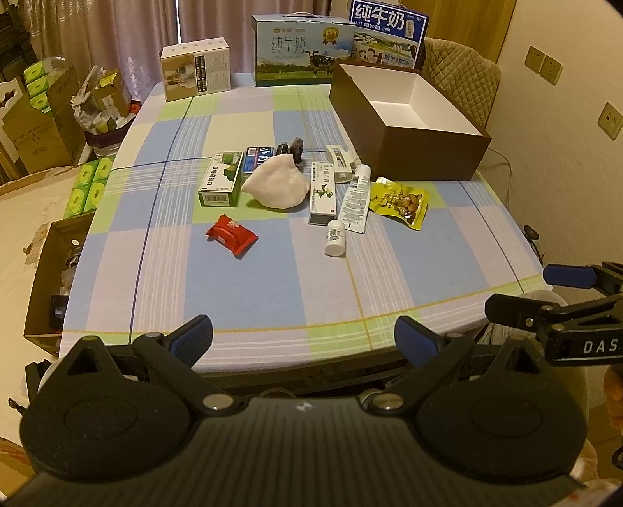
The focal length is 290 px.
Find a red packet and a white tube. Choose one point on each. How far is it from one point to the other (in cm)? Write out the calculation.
Red packet: pixel (236, 238), depth ≈ 38.9 cm
White tube: pixel (353, 213), depth ≈ 44.7 cm
Gap across the image ≈ 17.3 cm
Depth gap = 44.7 − 38.9 = 5.8 cm
Total distance = √(gap across the image² + depth gap²) = √(17.3² + 5.8²) = 18.2 cm
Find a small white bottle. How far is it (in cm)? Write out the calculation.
Pixel: (336, 234)
Edge pixels: (335, 219), (335, 256)
Size in pixels = 256 − 219 = 37 px
True size ≈ 5.3 cm
Depth = focal length × true size ÷ size in pixels = 290 × 5.3 ÷ 37 = 41.5 cm
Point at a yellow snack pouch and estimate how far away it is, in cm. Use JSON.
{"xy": [403, 201], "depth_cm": 46.0}
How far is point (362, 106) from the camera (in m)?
0.500
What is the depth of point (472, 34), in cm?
72.6
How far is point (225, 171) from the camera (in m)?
0.447
